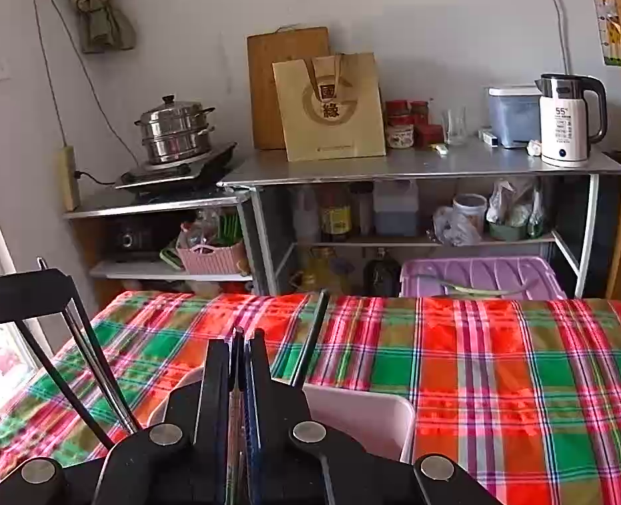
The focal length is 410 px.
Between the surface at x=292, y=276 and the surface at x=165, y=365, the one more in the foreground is the surface at x=165, y=365.
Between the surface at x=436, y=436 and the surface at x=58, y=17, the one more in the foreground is the surface at x=436, y=436.
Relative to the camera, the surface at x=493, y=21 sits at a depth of 1183 millimetres.
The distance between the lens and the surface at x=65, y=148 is 1233 millimetres.
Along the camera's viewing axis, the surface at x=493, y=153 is 1142 millimetres out.
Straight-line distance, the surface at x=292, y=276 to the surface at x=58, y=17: 1348 millimetres.
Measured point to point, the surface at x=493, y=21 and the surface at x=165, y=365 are 1457 millimetres apart.
